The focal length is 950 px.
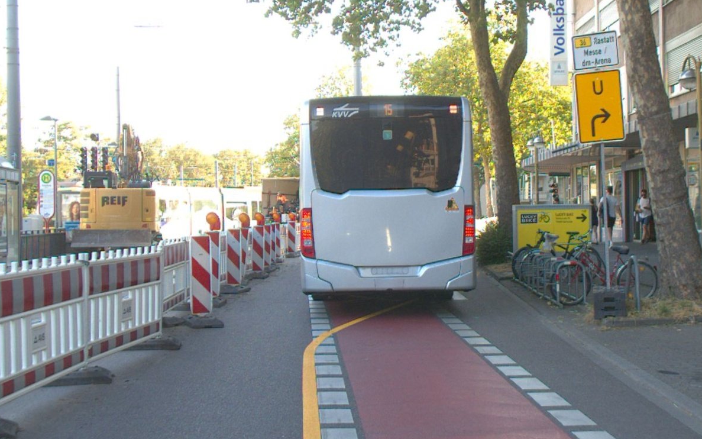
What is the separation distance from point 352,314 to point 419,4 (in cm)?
1820

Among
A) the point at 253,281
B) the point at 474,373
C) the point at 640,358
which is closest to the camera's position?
the point at 474,373

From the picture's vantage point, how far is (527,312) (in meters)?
14.2

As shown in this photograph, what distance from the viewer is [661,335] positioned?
449 inches

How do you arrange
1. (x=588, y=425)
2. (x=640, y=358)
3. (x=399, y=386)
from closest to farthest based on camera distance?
(x=588, y=425)
(x=399, y=386)
(x=640, y=358)

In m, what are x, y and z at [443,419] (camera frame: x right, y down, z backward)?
(0.69, 1.41, -7.11)

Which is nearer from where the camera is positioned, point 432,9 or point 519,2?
point 519,2

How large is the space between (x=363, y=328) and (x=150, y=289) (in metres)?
3.24

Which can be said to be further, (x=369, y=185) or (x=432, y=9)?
(x=432, y=9)

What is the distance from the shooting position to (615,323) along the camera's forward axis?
12.2 meters

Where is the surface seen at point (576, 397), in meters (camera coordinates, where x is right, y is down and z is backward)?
(1.86, 1.40, -7.87)

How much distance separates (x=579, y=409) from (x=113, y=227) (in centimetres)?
2596

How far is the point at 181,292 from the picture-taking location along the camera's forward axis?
1480 centimetres

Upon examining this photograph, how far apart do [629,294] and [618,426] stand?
861 centimetres

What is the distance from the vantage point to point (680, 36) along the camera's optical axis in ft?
92.8

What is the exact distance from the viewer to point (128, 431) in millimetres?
6731

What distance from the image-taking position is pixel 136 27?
38867 millimetres

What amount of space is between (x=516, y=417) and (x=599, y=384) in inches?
64.1

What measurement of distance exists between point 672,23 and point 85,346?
2461cm

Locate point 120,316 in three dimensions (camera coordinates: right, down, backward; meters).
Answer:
(-2.30, 0.92, -9.59)

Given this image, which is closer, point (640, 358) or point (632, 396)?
point (632, 396)

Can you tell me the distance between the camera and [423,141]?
13.1 metres

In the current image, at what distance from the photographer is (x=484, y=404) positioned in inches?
297
